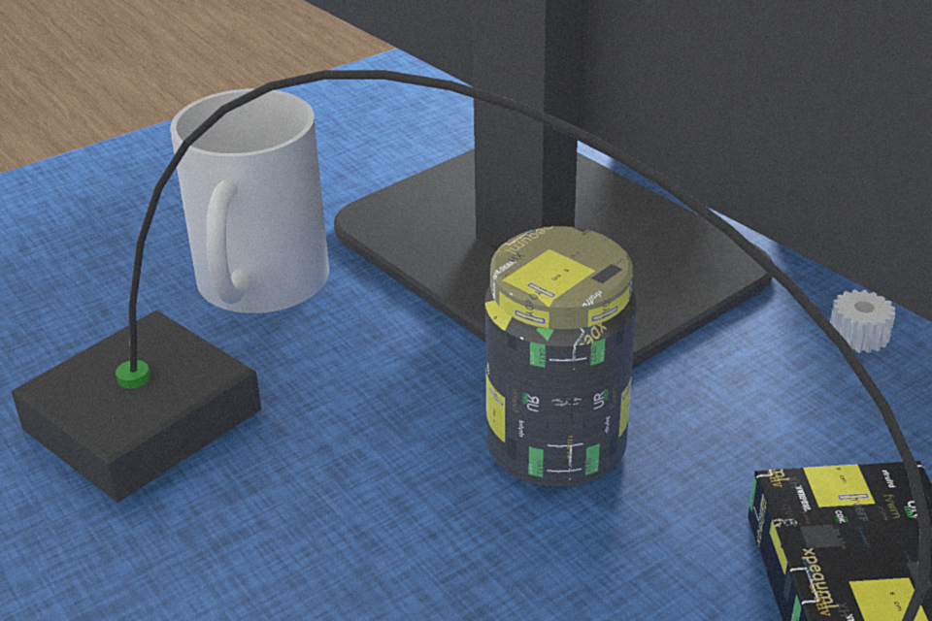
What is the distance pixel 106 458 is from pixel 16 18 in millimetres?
2697

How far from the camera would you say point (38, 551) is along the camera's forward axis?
57.7 centimetres

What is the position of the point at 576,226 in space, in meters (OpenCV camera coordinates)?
(0.064, -0.049, 0.764)

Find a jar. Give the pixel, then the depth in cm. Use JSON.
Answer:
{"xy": [559, 355], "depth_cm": 55.0}

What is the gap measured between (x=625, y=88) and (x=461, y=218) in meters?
0.16

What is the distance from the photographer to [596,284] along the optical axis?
548 millimetres

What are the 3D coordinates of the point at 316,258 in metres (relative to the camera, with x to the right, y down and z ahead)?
(-0.083, -0.029, 0.721)

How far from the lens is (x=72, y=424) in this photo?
23.73 inches

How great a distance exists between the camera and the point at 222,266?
657 millimetres

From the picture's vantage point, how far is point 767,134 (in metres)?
0.59

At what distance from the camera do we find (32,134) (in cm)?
257.0

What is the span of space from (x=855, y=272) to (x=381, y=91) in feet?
1.46

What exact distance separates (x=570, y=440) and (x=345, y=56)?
2.35 meters

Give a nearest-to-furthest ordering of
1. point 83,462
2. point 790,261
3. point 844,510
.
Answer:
point 844,510 → point 83,462 → point 790,261

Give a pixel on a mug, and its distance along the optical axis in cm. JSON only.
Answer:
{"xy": [253, 202], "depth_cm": 67.7}

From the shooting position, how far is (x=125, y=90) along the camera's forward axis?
8.911ft

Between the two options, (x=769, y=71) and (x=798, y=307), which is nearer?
(x=769, y=71)

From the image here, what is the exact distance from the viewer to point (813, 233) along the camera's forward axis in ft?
1.94

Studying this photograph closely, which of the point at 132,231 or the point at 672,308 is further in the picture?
the point at 132,231
